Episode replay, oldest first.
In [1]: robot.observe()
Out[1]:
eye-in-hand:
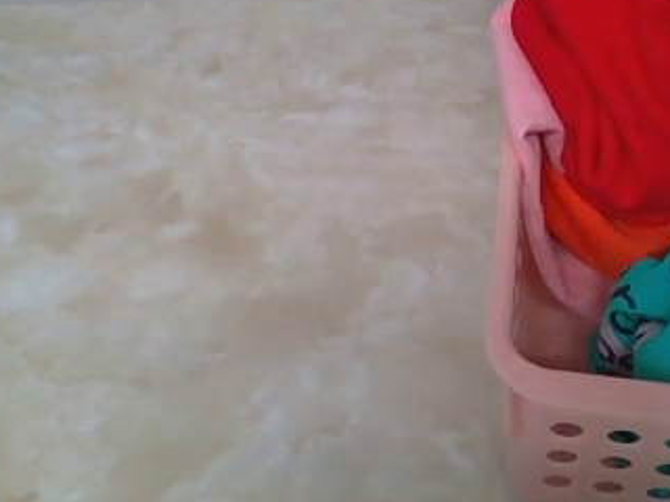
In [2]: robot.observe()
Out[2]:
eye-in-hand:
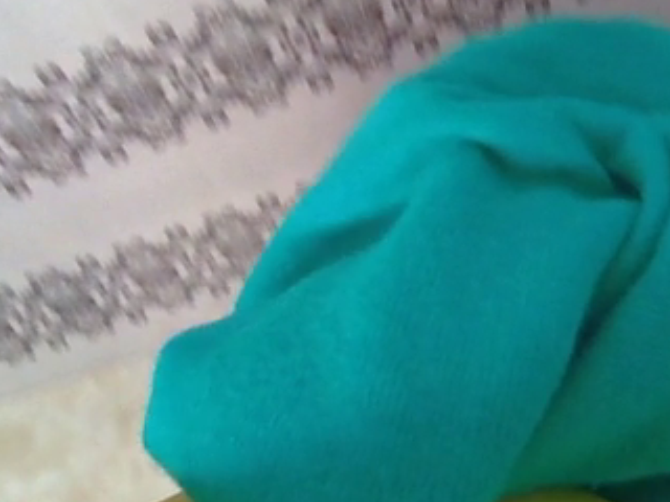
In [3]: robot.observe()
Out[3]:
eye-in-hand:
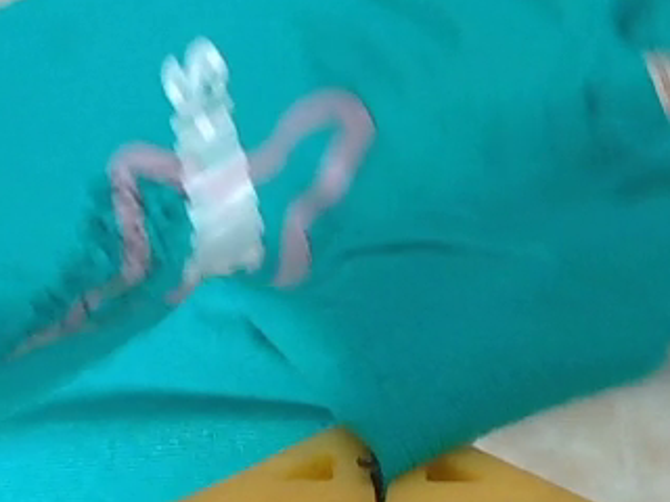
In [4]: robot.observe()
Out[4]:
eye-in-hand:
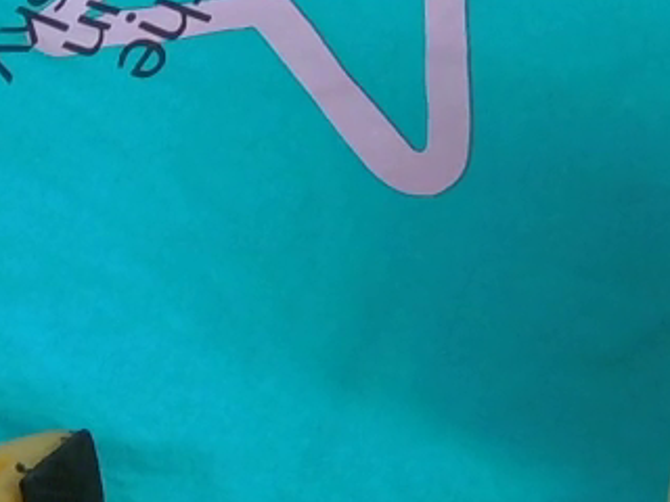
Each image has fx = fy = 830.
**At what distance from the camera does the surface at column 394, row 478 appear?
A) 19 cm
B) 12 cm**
A

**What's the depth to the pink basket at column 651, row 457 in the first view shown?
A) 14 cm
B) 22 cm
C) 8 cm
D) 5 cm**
B

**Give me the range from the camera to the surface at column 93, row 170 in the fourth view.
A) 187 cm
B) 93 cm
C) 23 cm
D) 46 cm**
C

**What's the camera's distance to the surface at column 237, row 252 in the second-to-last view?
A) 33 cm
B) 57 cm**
A

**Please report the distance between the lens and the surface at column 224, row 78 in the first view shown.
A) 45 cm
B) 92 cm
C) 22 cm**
A

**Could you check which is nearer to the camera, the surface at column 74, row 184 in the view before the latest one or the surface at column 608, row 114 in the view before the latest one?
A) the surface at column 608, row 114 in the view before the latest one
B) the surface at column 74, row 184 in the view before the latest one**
A

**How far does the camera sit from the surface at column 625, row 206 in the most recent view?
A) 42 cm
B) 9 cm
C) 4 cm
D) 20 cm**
D

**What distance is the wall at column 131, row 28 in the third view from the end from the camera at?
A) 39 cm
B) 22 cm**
A

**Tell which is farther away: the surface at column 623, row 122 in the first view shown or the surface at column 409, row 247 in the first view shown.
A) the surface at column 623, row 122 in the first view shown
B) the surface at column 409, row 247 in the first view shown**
B

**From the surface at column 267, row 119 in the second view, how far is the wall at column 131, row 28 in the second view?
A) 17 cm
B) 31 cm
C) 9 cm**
C

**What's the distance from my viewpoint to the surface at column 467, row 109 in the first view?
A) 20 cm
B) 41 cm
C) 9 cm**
B

